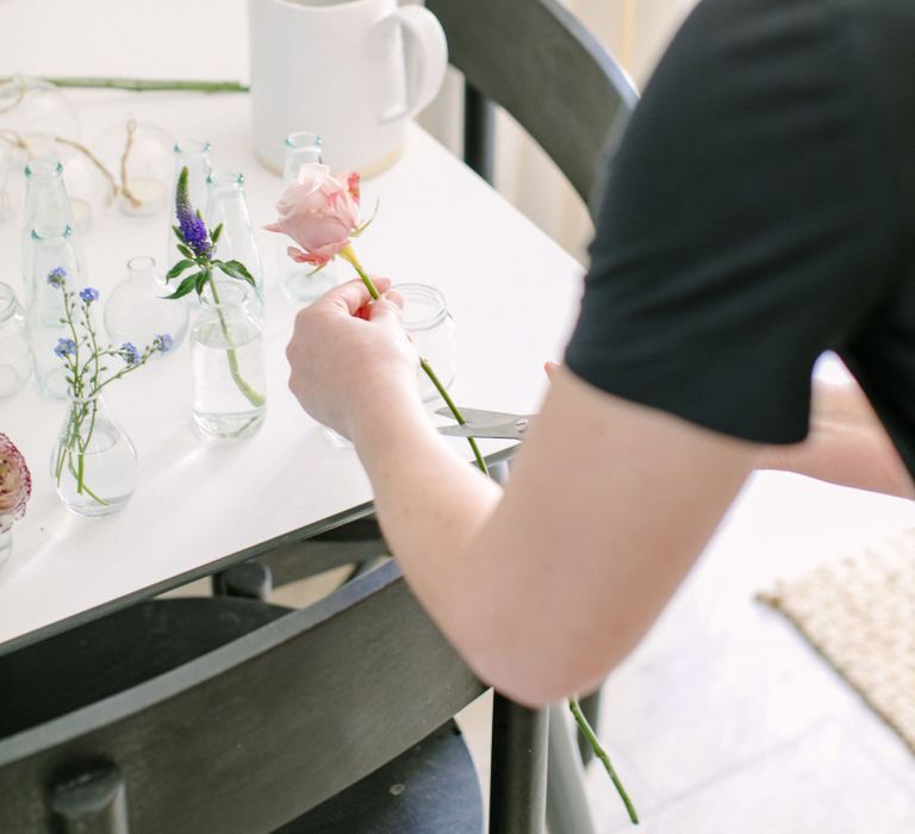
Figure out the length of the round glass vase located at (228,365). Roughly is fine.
From one end to the other, the round glass vase located at (228,365) is roughly 11 centimetres.
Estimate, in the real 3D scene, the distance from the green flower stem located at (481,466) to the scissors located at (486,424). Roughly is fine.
In the real scene, the green flower stem located at (481,466) and the scissors located at (486,424) are separated by 4 centimetres, point to point.
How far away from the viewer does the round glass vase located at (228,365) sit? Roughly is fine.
The distance from the camera to the round glass vase located at (228,365) comes out to 143 centimetres.
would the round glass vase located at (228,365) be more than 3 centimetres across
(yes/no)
yes
